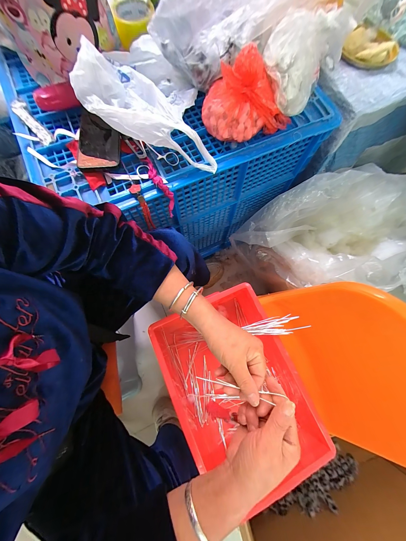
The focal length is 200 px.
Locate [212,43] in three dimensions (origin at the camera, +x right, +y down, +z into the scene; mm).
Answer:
(16, -395, 343)

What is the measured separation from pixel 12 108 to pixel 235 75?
0.45 meters

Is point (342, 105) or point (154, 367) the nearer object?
point (342, 105)

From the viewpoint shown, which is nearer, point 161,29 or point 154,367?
point 161,29

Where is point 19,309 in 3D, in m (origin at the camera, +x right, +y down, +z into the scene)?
(-0.206, 0.043, 0.222)

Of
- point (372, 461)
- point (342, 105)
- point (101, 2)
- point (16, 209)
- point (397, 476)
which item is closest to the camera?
point (16, 209)

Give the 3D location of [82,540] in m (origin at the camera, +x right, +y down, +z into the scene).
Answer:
(-0.153, 0.342, 0.250)

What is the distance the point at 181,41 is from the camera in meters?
0.36

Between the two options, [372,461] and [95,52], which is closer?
[95,52]

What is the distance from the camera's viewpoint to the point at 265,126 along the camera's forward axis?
0.40 m

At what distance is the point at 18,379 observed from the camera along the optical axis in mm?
226

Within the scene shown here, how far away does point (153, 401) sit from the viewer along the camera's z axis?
2.452 ft

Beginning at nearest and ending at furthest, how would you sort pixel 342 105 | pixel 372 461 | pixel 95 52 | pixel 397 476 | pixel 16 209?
pixel 16 209 < pixel 95 52 < pixel 342 105 < pixel 397 476 < pixel 372 461

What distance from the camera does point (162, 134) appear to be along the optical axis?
14.14 inches

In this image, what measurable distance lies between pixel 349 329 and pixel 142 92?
595mm

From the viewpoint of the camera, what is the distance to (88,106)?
0.35 m

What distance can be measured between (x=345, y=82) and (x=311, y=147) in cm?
14.7

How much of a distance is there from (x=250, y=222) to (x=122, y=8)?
1.919 feet

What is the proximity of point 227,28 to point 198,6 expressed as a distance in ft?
0.20

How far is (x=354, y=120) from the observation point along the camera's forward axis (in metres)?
0.45

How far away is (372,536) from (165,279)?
853mm

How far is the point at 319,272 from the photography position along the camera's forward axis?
528mm

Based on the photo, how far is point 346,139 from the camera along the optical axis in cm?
49.6
